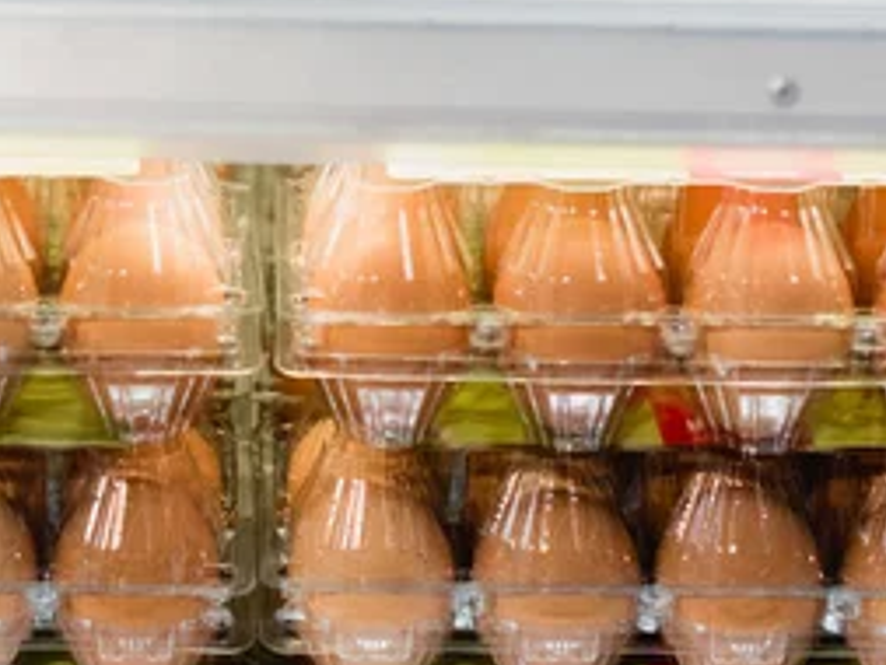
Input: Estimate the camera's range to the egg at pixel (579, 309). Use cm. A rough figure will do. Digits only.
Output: 91
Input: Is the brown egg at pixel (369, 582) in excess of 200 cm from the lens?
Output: no
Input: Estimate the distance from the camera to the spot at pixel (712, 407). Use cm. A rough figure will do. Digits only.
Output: 92
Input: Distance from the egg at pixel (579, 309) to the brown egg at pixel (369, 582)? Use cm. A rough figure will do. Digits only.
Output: 9
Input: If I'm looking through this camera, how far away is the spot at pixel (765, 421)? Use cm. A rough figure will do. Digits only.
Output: 92
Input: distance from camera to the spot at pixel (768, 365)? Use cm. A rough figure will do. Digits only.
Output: 91
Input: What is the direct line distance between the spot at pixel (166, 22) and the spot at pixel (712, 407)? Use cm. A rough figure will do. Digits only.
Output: 18
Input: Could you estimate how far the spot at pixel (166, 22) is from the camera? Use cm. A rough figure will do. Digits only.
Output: 85
